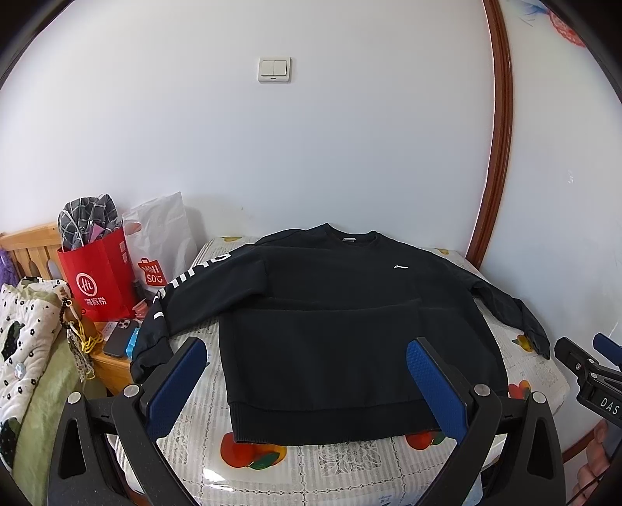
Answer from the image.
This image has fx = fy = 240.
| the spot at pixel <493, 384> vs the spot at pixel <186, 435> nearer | The spot at pixel <186, 435>. |
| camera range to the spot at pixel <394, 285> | 56 cm. |
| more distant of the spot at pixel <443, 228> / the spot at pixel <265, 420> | The spot at pixel <443, 228>. |
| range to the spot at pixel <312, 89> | 51 cm. |
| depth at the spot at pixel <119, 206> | 64 cm. |
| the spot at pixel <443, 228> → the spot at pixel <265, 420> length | 78 cm. |
